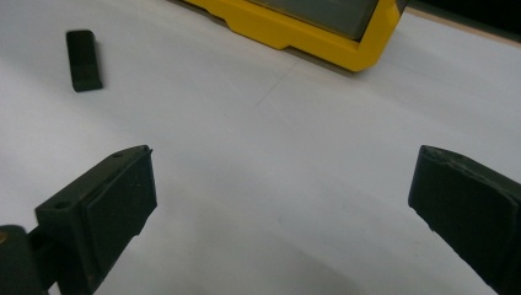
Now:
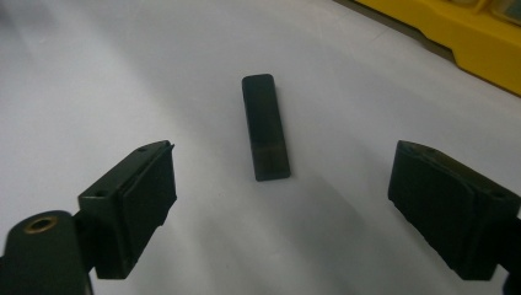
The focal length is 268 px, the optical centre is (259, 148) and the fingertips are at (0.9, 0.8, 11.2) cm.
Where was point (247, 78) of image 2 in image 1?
[70, 33]
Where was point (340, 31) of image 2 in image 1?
[155, 12]
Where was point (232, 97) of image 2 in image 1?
[58, 47]
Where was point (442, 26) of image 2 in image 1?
[215, 3]
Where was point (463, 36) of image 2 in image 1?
[228, 9]
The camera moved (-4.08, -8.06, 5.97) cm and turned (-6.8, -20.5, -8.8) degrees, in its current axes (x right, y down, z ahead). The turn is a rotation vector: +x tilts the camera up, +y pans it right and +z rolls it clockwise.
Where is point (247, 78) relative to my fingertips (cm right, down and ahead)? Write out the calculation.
In image 1: (70, 33)
Lens distortion: small
Corrected for the turn = (70, 33) rotated by (6.8, 20.5, 8.8) degrees = (201, -4)
Disparity in y = -4 - 78 = -82 px
Pixels from centre = -4 - 148 = -152 px
Depth = (focal length * move down - pixels from centre * move ahead) / disparity = (268 * (-8.06) - (-152) * 5.97) / (-82) = (-2160.08 - (-907.44)) / (-82) = -1252.64 / (-82) = 15.3 cm
Right of the camera = (x - centre x) * depth / focal length = (247 - 259) * 15.3 / 268 = -0.7 cm
Down from the camera = (y - centre y) * depth / focal length = (78 - 148) * 15.3 / 268 = -4.0 cm
Offset = (right, down, depth) - fingertips = (-0.7, -4.0, 15.3) - (0.9, 0.8, 11.2) = (-1.6, -4.8, 4.1) cm
Would the fingertips close on that exact spot? no
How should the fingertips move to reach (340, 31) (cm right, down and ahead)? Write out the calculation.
In image 1: (155, 12)
Lens distortion: small
Corrected for the turn = (155, 12) rotated by (6.8, 20.5, 8.8) degrees = (276, -29)
Disparity in x = 276 - 340 = -64 px
Pixels from centre = 276 - 259 = 17 px
Depth = (focal length * move right - pixels from centre * move ahead) / disparity = (268 * (-4.08) - 17 * 5.97) / (-64) = (-1093.44 - 101.49) / (-64) = -1194.93 / (-64) = 18.7 cm
Right of the camera = (x - centre x) * depth / focal length = (340 - 259) * 18.7 / 268 = 5.7 cm
Down from the camera = (y - centre y) * depth / focal length = (31 - 148) * 18.7 / 268 = -8.2 cm
Offset = (right, down, depth) - fingertips = (5.7, -8.2, 18.7) - (0.9, 0.8, 11.2) = (4.8, -9.0, 7.5) cm
Would the fingertips close on that exact spot? no
